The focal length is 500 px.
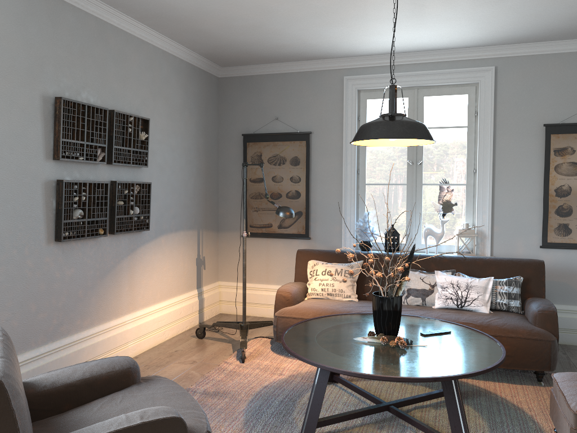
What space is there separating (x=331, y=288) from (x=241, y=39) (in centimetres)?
237

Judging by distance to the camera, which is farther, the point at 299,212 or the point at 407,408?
the point at 299,212

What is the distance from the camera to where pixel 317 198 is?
5294 mm

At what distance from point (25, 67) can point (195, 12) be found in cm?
133

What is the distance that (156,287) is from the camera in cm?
451

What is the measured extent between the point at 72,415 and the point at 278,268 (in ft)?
11.2

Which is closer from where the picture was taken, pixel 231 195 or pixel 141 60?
pixel 141 60

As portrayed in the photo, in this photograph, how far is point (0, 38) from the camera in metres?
2.92

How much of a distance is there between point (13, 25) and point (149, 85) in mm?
1405

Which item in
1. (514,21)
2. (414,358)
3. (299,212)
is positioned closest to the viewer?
(414,358)

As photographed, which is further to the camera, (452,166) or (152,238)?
(452,166)

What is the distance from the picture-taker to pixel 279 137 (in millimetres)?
5353

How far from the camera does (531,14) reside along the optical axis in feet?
12.5

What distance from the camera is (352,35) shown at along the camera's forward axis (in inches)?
171

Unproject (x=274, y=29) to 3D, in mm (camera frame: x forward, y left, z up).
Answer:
(4196, 116, 1546)

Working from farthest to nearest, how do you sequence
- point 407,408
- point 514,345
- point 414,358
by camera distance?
1. point 514,345
2. point 407,408
3. point 414,358

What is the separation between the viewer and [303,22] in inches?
159

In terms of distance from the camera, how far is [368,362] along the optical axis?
2.59 metres

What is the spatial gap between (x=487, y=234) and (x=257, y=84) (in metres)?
2.85

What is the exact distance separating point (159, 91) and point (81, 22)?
1.02 metres

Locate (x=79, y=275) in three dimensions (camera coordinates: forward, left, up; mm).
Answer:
(3571, 1492, -444)

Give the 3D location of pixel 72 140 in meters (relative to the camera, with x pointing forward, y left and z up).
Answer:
(3.39, 1.46, 0.49)

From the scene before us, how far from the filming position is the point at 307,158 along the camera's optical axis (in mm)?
5270
